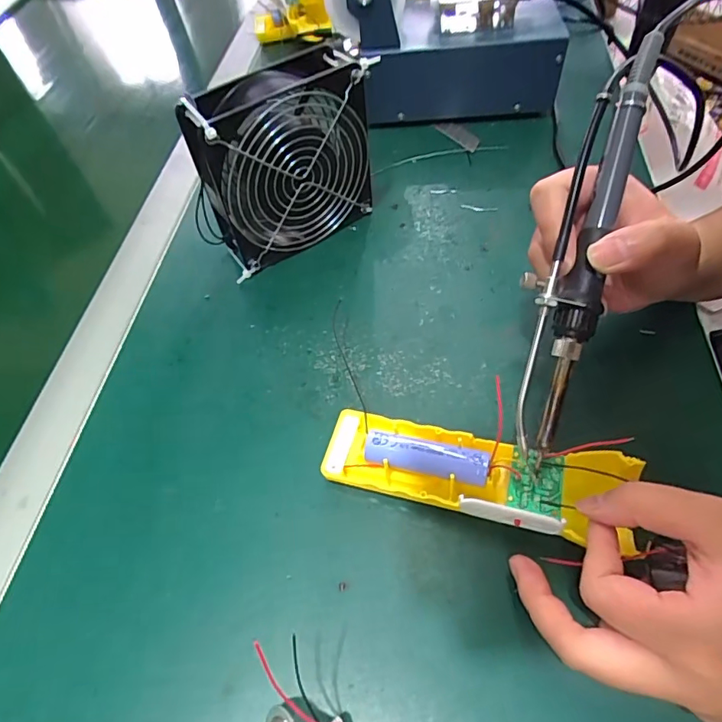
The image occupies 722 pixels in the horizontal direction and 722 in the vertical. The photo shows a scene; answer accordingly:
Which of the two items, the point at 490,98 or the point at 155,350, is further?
the point at 490,98

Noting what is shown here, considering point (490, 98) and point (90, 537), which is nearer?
point (90, 537)

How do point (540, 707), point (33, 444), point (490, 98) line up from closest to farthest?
point (540, 707) → point (33, 444) → point (490, 98)

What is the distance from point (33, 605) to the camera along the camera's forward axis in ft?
0.867

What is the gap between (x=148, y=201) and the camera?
458 mm

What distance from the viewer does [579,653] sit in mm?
203

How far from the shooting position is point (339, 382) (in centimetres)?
32.9

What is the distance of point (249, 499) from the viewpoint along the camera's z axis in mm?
288

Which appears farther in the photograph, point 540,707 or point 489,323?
point 489,323

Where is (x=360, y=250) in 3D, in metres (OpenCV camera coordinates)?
(0.000, -0.088, 0.397)

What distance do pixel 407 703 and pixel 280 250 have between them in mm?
303

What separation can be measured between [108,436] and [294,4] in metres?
0.501

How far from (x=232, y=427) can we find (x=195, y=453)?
0.027 m

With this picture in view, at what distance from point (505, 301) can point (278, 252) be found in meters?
0.176

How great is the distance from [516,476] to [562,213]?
0.431 ft

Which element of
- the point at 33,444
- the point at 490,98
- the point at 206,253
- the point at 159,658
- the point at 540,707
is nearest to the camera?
the point at 540,707

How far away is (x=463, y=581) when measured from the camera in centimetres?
25.7

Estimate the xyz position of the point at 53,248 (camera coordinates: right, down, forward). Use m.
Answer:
(-0.602, -0.221, 0.971)

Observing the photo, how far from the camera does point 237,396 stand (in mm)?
329

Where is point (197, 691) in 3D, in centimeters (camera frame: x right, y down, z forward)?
(-7.8, 15.8, 23.7)

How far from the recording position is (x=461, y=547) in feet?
0.873

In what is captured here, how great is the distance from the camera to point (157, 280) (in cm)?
39.2

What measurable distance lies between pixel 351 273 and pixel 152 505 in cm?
21.4
